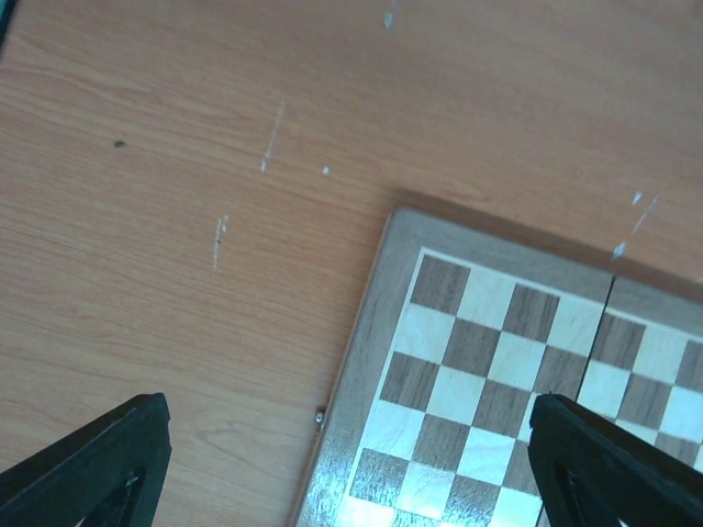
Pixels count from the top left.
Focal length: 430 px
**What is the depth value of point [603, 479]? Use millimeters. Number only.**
69

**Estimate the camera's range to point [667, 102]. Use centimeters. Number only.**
29.1

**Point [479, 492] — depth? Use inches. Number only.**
10.3

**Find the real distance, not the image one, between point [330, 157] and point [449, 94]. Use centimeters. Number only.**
9.0

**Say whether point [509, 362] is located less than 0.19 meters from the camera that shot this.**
no

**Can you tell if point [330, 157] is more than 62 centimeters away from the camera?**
no

